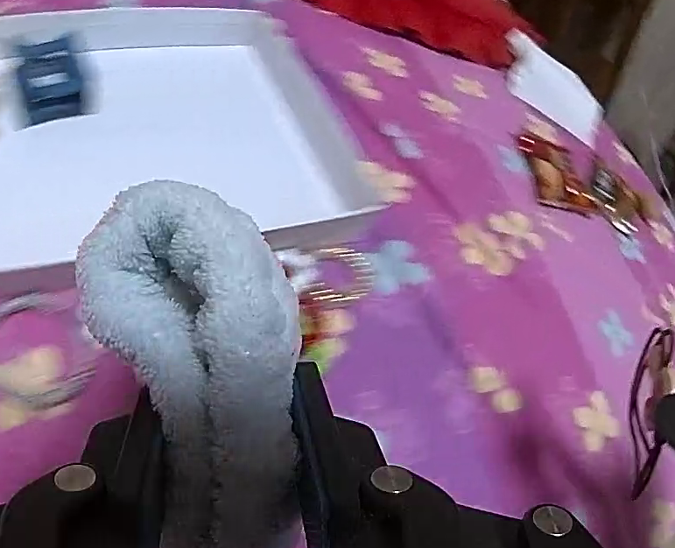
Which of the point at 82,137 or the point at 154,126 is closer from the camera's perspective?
the point at 82,137

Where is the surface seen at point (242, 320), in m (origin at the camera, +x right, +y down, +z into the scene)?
(-0.015, 0.008, 0.088)

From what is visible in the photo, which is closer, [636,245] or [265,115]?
[265,115]

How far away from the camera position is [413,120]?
427 mm

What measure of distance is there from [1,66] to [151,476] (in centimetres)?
35.1

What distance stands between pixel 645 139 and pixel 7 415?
182.0 cm

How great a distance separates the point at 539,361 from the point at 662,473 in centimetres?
13.9

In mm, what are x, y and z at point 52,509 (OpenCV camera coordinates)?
(-38, 34, 63)

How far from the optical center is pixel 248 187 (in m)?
0.319

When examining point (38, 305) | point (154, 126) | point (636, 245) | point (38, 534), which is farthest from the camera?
point (636, 245)

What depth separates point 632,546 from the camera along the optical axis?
0.279 metres

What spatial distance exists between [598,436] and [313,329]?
0.206m

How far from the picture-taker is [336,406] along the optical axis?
0.262 meters

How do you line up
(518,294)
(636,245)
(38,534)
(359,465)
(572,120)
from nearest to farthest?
1. (38,534)
2. (359,465)
3. (518,294)
4. (636,245)
5. (572,120)

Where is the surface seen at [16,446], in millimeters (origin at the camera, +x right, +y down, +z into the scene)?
(-133, 76, 192)

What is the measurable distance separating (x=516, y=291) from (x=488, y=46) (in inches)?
12.50

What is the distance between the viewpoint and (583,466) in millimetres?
299

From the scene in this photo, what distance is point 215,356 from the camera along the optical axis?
0.285 feet

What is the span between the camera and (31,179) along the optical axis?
0.263 metres

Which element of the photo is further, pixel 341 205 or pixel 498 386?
pixel 341 205

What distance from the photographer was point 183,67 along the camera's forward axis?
36.4cm

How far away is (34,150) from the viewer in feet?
0.898

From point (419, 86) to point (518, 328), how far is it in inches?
9.54
